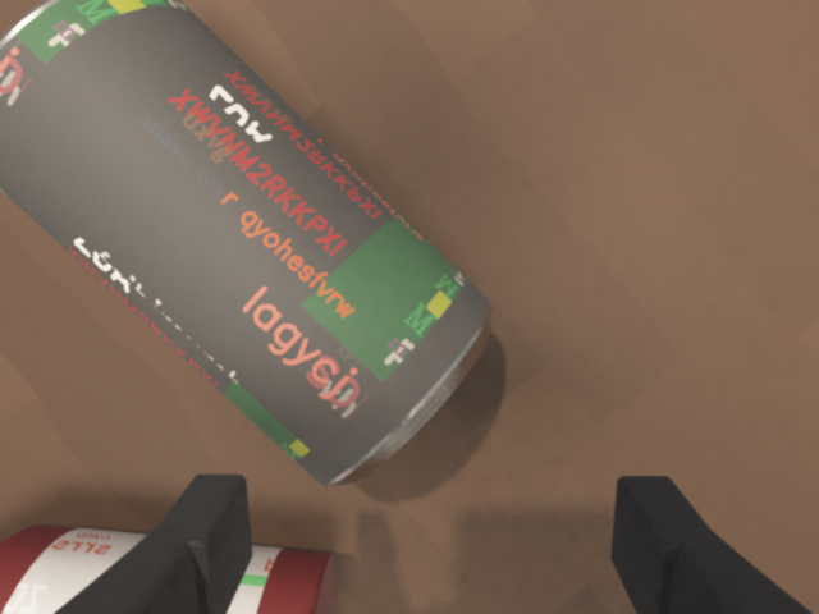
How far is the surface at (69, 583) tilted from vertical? About 25 degrees.
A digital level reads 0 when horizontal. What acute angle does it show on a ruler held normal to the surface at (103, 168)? About 85 degrees.
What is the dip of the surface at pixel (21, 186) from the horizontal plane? About 42 degrees.
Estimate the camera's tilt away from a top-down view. About 5 degrees.
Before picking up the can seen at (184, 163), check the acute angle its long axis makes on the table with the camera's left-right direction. About 44 degrees.
